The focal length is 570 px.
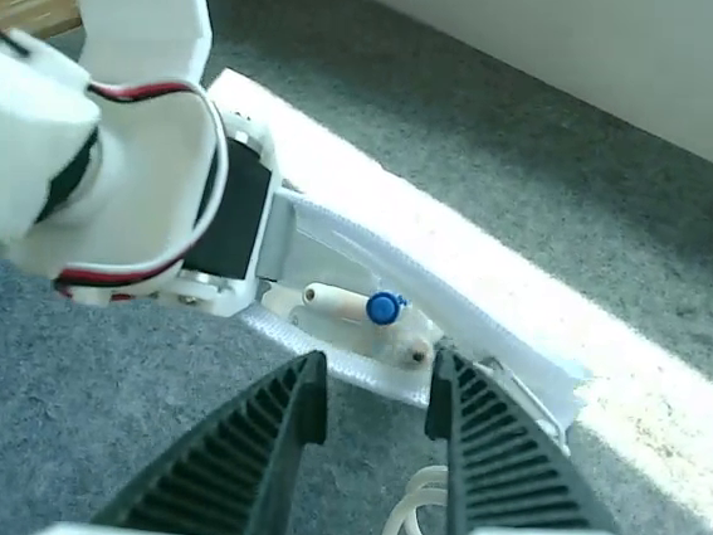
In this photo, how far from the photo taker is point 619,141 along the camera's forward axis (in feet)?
1.462

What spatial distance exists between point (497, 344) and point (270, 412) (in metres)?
0.060

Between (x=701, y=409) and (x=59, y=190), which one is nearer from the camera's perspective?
(x=59, y=190)

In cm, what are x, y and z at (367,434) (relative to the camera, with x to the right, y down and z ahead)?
(0.6, 9.4, 31.8)

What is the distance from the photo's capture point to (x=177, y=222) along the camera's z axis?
0.118 m

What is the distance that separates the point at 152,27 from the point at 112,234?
51mm

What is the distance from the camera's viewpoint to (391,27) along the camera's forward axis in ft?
1.812

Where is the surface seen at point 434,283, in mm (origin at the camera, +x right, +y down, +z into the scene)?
(20, 4, 145)

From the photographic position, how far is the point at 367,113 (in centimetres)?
48.0

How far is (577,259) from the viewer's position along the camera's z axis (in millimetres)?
381

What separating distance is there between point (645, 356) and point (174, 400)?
281mm

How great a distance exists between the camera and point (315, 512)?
0.970ft

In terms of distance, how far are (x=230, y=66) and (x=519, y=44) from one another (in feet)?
0.859

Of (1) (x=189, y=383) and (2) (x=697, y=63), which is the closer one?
(1) (x=189, y=383)

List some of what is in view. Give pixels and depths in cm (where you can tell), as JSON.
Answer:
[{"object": "blue cap", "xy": [384, 309]}, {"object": "pouch", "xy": [352, 253], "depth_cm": 16.1}]

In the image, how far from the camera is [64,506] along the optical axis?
30.4 centimetres

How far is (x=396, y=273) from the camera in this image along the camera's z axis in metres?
0.153

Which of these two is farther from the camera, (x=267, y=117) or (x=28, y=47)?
(x=267, y=117)
